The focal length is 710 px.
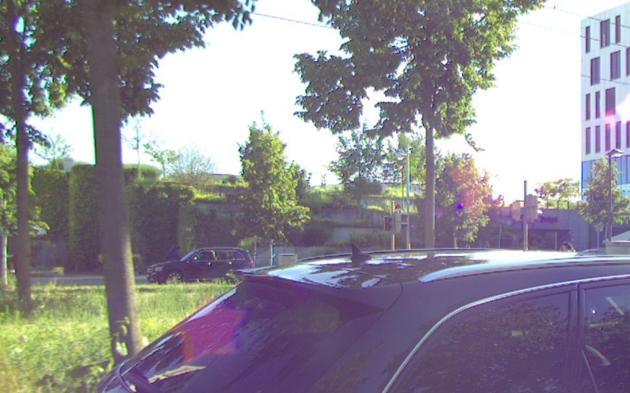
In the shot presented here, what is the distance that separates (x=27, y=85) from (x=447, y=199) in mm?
21322

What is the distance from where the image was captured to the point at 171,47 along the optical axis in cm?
539

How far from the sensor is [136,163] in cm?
5078

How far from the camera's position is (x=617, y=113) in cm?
6916

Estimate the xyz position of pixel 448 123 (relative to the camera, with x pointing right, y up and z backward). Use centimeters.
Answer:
(363, 189, -1902)

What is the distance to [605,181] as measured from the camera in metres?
38.0

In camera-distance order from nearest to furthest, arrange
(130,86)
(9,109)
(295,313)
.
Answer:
(295,313) → (130,86) → (9,109)

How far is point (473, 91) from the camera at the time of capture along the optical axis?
2124cm

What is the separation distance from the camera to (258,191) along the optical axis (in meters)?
29.9

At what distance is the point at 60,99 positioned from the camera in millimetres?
18353

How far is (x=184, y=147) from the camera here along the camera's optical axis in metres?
50.3

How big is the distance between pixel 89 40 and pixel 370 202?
53.9 meters

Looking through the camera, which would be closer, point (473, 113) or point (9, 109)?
point (9, 109)

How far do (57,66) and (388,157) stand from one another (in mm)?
46743

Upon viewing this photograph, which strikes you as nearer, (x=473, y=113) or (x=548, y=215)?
(x=473, y=113)

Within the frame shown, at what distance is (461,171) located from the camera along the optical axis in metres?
33.7

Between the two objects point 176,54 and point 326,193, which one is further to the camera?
point 326,193

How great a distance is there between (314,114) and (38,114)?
674 centimetres

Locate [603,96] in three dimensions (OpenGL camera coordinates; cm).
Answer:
(2972, 987, -7094)

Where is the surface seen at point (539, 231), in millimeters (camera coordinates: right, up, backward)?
(23125, -3440, -70973)

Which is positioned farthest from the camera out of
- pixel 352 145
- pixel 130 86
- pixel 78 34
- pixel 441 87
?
pixel 352 145

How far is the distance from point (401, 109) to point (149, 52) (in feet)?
50.7

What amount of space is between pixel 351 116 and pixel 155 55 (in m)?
15.0
